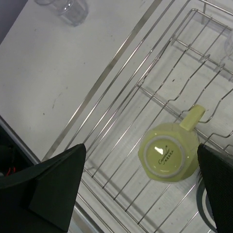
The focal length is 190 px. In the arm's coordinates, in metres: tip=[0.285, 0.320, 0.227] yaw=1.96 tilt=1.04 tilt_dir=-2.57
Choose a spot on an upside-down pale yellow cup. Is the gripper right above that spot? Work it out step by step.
Upside-down pale yellow cup: pixel (169, 153)
Spot straight below the gripper: (159, 143)
Error right in the image: about 0.010 m
Error up in the image: about -0.012 m
Image right, in the arm's axes = (cos(yaw), sin(yaw)) = (cos(1.96), sin(1.96)) = (-0.379, 0.925)
Image up, in the arm's axes = (-sin(yaw), cos(yaw)) = (-0.925, -0.379)
Move = error right * image right + error up * image up = 0.010 * (-0.379, 0.925) + (-0.012) * (-0.925, -0.379) = (0.007, 0.014) m
New position = tip + move = (0.285, 0.320) + (0.007, 0.014) = (0.292, 0.334) m
Distance to move = sqrt(0.007^2 + 0.014^2) = 0.016 m
Lined up (within 0.02 m)? 0.016 < 0.02, so yes
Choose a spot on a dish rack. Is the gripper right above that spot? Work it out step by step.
Dish rack: pixel (128, 87)
Spot straight below the gripper: (159, 143)
Error right in the image: about -0.092 m
Error up in the image: about 0.115 m
Image right, in the arm's axes = (cos(yaw), sin(yaw)) = (cos(1.96), sin(1.96)) = (-0.379, 0.925)
Image up, in the arm's axes = (-sin(yaw), cos(yaw)) = (-0.925, -0.379)
Move = error right * image right + error up * image up = -0.092 * (-0.379, 0.925) + 0.115 * (-0.925, -0.379) = (-0.072, -0.129) m
New position = tip + move = (0.285, 0.320) + (-0.072, -0.129) = (0.213, 0.191) m
Distance to move = sqrt((-0.072)^2 + (-0.129)^2) = 0.148 m
Lined up (within 0.02 m)? 0.148 >= 0.02, so no
